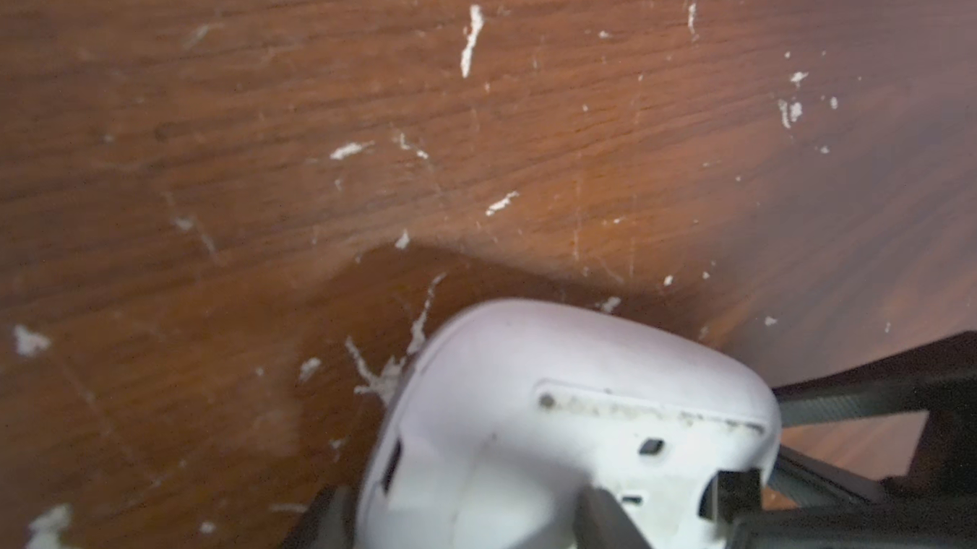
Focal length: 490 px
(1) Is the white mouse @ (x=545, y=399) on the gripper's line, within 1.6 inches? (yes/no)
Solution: Yes
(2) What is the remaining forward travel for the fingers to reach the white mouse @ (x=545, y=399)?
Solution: Around 0.2 inches
